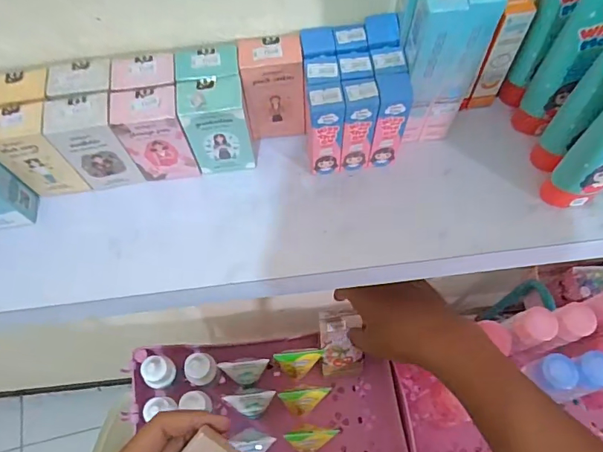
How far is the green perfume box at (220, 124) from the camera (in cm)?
35.9
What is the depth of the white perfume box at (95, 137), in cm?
35.5
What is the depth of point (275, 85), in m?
0.35
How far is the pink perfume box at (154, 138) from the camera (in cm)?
35.5
